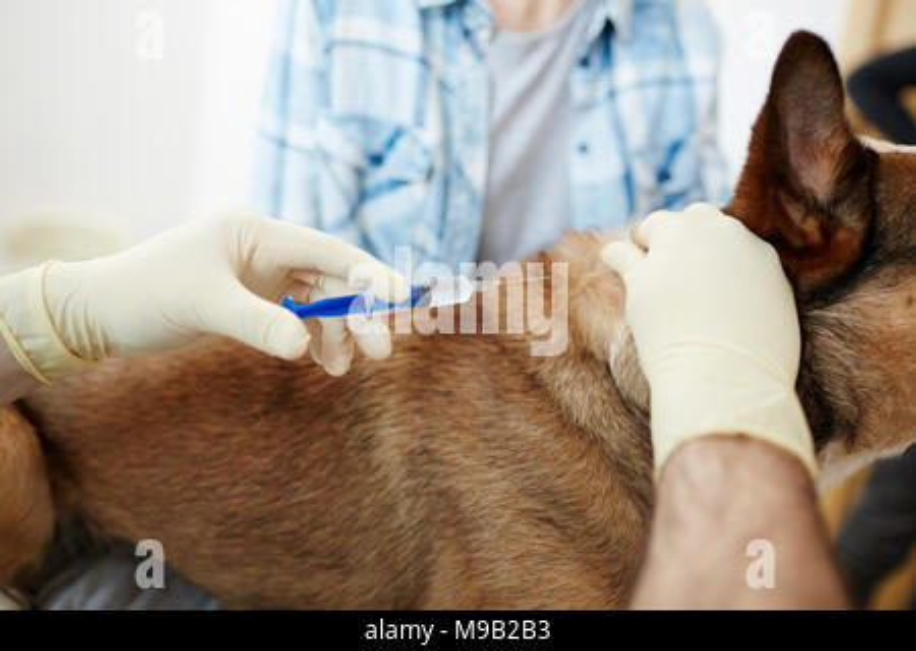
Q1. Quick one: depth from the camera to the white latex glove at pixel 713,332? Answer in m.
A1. 0.469 m

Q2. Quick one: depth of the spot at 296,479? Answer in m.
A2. 0.592 m

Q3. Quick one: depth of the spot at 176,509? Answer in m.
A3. 0.602 m

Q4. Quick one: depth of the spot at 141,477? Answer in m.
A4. 0.599 m

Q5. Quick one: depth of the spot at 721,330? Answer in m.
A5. 0.468 m

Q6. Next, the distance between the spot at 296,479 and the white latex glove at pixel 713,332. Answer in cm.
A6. 27.4 cm

